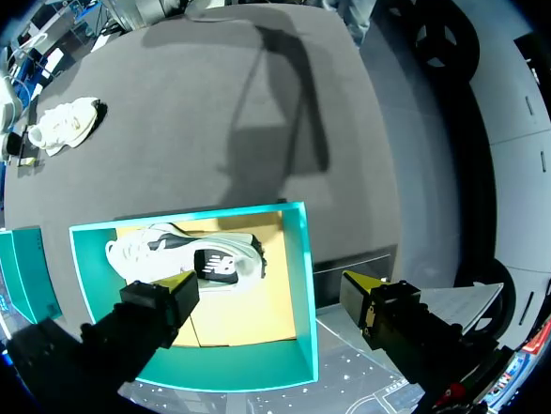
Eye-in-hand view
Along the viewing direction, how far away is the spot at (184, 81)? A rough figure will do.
34 centimetres
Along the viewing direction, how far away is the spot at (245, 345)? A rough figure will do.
35 centimetres
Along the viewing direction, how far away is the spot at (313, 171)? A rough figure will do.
38 centimetres
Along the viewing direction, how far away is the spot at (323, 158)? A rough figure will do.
38 centimetres
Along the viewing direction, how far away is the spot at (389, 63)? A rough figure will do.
126 centimetres
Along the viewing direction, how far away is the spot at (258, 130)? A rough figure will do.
36 centimetres
